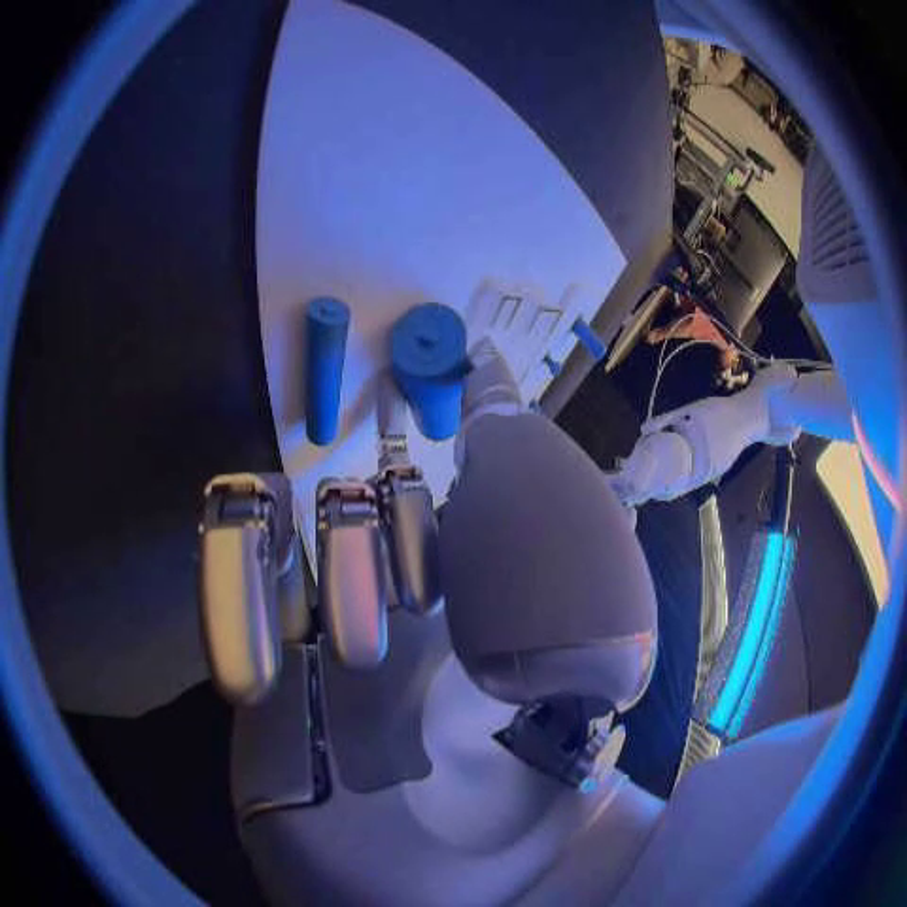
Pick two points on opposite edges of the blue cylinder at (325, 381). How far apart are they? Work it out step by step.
Physical span: about 4.7 cm
Edges: (324, 443), (328, 297)
Apparent span = sqrt((328 - 324)^2 + (443 - 297)^2) = 146 px
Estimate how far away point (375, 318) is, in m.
0.10
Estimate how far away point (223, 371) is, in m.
0.07
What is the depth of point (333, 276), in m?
0.07
